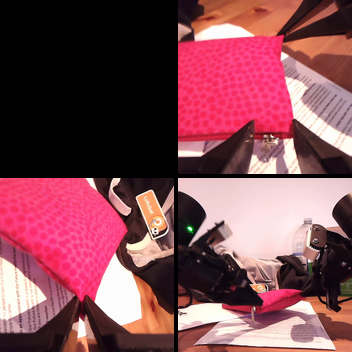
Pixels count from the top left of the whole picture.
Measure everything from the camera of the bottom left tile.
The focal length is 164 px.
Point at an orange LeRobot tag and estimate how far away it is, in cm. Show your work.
Position in the image: (152, 214)
Edges: (144, 192), (161, 236)
Apparent span = √((161 − 144)² + (236 − 192)²) = 47 px
Actual span ≈ 9.9 cm
Distance from the camera = focal length × actual span / apparent span = 164 × 9.9 / 47 = 34.5 cm
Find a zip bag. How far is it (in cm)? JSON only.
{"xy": [59, 232], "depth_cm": 12.7}
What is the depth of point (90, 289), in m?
0.13
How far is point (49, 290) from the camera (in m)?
0.17
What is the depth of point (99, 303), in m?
0.21
